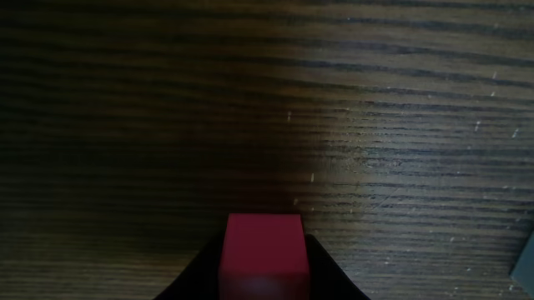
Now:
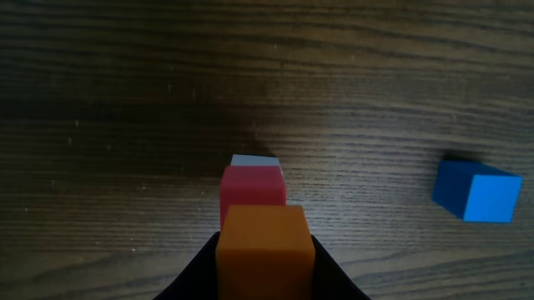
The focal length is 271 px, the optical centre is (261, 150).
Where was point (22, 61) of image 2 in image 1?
[242, 80]
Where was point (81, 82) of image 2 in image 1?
[333, 115]
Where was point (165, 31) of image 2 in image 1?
[508, 26]
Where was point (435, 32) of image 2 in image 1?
out of view
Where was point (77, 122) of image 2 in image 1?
[312, 177]
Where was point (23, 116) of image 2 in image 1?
[230, 166]
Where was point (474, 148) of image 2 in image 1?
out of view
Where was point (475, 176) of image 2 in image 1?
out of view
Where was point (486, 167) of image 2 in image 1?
out of view
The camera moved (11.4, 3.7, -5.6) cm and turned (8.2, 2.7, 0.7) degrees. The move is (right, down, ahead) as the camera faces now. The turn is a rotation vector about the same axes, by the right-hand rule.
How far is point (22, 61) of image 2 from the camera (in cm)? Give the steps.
Same point in image 1: (242, 80)
Lens distortion: small
Corrected for the turn = (242, 80) rotated by (-8.2, -2.7, -0.7) degrees = (229, 120)
Disparity in x = 229 - 22 = 207 px
Pixels from centre = 229 - 261 = -32 px
Depth = (focal length * move right - pixels from centre * move ahead) / disparity = (271 * 11.4 - (-32) * (-5.6)) / 207 = (3089.4 - 179.2) / 207 = 2910.2 / 207 = 14.1 cm
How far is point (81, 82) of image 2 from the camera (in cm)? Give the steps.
Same point in image 1: (333, 115)
Lens distortion: small
Corrected for the turn = (333, 115) rotated by (-8.2, -2.7, -0.7) degrees = (319, 153)
Disparity in x = 319 - 81 = 238 px
Pixels from centre = 319 - 261 = 58 px
Depth = (focal length * move right - pixels from centre * move ahead) / disparity = (271 * 11.4 - 58 * (-5.6)) / 238 = (3089.4 - (-324.8)) / 238 = 3414.2 / 238 = 14.3 cm
